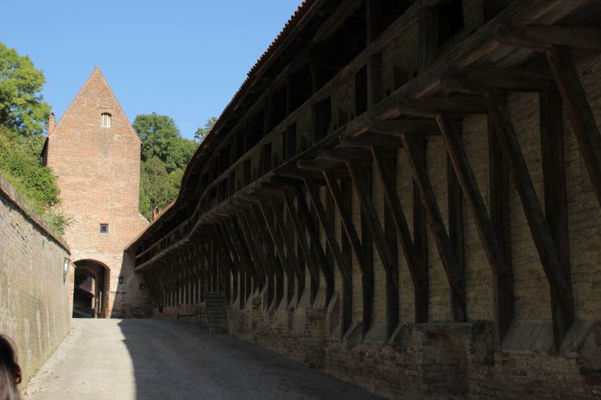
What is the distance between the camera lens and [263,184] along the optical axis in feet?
46.1

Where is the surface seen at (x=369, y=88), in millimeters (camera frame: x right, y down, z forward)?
(925, -1493, 9500)

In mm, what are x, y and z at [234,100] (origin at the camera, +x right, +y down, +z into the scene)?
(-1366, -2060, 14648)

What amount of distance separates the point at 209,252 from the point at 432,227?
16.8 m

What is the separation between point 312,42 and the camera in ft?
38.9

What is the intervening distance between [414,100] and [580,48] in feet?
6.92

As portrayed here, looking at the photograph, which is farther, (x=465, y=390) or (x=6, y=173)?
(x=6, y=173)

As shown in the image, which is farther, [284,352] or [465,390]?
[284,352]

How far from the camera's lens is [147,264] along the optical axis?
35.5 metres

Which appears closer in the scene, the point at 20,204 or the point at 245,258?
the point at 20,204

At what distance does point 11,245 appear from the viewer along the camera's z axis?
10328 millimetres

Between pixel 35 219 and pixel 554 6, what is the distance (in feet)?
32.1

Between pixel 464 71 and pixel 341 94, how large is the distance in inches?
167

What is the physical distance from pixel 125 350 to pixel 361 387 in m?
7.64

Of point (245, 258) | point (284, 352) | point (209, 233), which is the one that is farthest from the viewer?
point (209, 233)

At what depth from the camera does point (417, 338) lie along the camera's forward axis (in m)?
9.76

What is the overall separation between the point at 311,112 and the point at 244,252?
7.70 metres

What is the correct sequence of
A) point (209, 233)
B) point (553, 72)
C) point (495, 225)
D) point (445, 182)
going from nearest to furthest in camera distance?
point (553, 72) → point (495, 225) → point (445, 182) → point (209, 233)

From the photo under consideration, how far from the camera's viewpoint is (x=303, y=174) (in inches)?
499

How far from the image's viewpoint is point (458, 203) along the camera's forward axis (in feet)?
30.8

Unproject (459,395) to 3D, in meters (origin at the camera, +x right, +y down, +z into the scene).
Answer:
(1.99, 2.45, 8.90)

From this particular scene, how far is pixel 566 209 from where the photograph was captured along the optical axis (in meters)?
7.31

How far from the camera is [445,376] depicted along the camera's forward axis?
9461mm
